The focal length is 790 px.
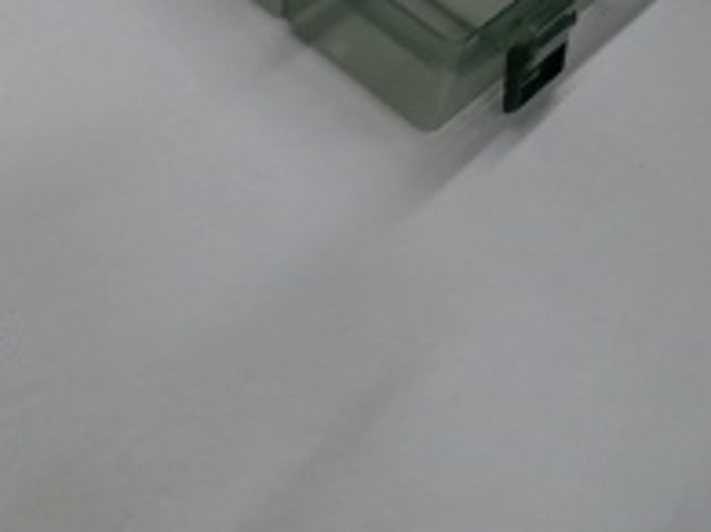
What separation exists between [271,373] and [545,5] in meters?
0.13

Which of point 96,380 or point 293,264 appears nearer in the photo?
point 96,380

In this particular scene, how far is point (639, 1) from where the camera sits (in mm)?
284

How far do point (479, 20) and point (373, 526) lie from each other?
165 mm

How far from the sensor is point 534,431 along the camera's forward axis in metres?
0.20

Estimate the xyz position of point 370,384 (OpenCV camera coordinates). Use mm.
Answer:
(4, 30, 204)

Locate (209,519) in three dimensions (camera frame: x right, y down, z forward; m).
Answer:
(-0.034, 0.059, 0.184)

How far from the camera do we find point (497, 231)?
23.1cm

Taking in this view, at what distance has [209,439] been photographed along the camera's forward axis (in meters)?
0.19

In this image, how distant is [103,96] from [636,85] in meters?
0.17

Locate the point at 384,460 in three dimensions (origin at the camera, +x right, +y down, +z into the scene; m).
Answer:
(0.007, 0.048, 0.195)

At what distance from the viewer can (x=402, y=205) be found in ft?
0.76

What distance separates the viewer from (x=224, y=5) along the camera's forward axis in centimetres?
26.2

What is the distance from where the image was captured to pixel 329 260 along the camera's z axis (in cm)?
22.0

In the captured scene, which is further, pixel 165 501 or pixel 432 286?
pixel 432 286

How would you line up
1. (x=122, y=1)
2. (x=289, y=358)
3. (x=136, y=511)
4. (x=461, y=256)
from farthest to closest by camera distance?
(x=122, y=1) > (x=461, y=256) > (x=289, y=358) > (x=136, y=511)

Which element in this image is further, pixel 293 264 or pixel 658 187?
pixel 658 187

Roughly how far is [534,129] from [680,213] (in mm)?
51

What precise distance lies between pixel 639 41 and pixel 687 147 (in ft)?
0.15

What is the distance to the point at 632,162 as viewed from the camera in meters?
0.25

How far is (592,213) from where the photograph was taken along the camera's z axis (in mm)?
237

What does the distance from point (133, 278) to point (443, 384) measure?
0.09 meters

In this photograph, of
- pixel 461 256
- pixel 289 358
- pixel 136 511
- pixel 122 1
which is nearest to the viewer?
pixel 136 511
